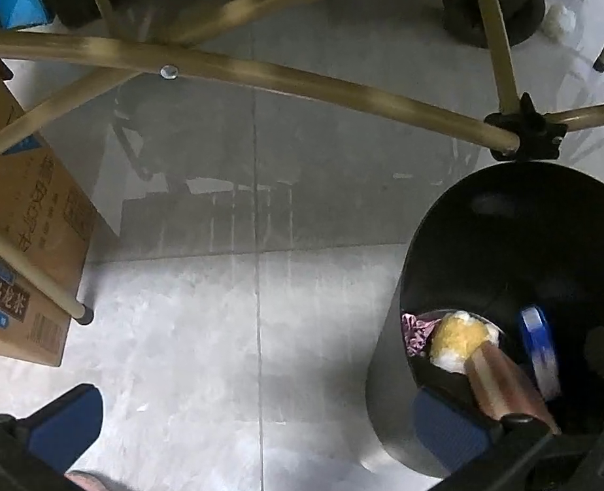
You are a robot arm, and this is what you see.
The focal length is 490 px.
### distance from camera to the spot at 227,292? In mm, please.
562 mm

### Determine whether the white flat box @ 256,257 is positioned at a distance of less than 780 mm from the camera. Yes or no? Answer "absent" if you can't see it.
absent

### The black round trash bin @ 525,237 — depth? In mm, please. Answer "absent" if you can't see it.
376 mm

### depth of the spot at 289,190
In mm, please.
620 mm

